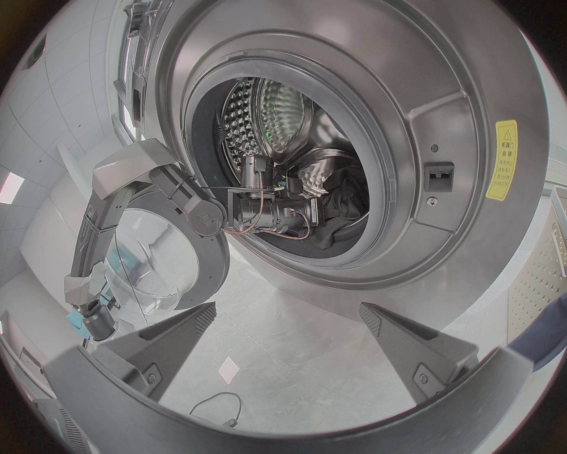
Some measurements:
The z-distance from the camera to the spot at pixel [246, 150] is 46.8 cm.
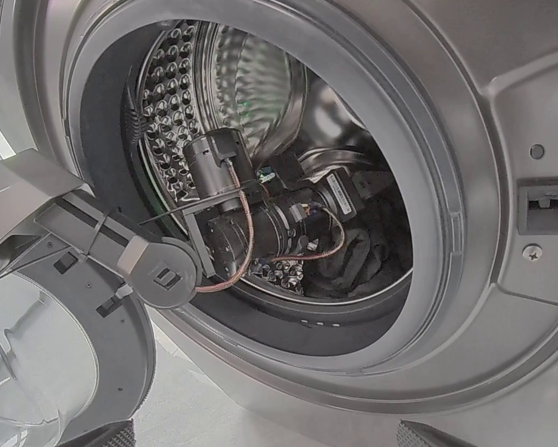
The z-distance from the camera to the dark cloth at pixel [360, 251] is 31.8 cm.
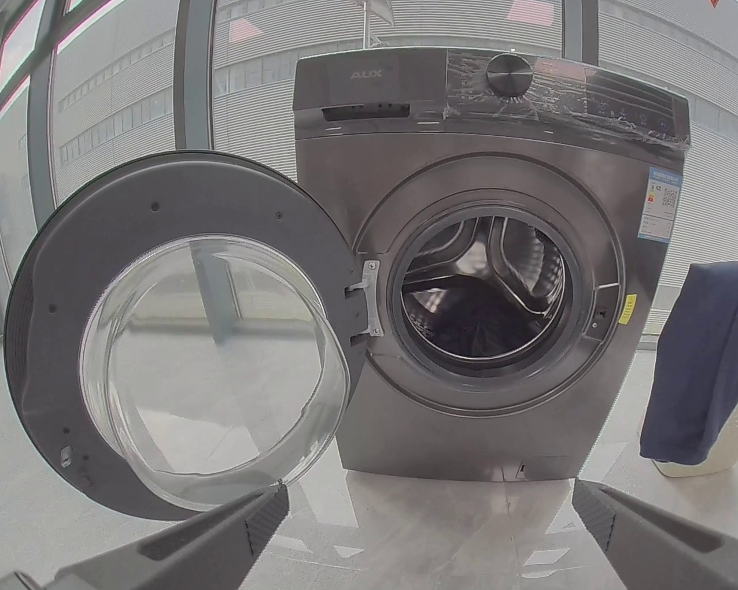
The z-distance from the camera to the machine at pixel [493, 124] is 34.9 cm.
